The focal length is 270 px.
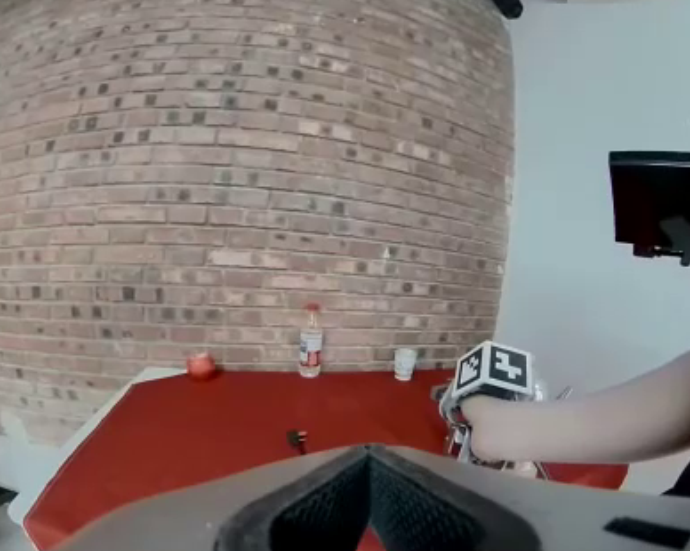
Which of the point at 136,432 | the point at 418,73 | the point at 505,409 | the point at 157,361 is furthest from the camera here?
the point at 418,73

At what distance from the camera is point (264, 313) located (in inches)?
30.92

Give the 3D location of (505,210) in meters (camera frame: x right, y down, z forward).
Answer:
(0.632, -0.275, 0.969)

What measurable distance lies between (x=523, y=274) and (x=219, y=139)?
111.2 centimetres

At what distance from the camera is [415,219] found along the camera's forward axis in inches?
34.58

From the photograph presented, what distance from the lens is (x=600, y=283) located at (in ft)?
1.977

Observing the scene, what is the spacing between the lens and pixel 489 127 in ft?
3.038

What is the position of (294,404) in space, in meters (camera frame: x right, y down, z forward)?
(-0.128, 0.314, 0.607)

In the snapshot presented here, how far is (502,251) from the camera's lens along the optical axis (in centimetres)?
98.0

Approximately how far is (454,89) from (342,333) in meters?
0.978

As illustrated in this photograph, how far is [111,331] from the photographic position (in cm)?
67.3

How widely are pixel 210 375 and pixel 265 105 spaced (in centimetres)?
79.6

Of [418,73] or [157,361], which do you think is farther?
[418,73]

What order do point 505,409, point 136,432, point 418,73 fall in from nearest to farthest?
point 505,409 < point 136,432 < point 418,73

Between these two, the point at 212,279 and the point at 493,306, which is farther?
the point at 493,306

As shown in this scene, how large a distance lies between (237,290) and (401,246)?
528 mm

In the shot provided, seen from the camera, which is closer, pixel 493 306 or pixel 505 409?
pixel 505 409

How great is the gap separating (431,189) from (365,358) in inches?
24.34

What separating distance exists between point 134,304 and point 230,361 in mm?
339

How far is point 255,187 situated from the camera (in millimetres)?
756

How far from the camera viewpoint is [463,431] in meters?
0.287

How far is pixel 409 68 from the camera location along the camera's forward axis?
2.736 feet

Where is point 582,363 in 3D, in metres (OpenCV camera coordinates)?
(0.721, 0.245, 0.615)
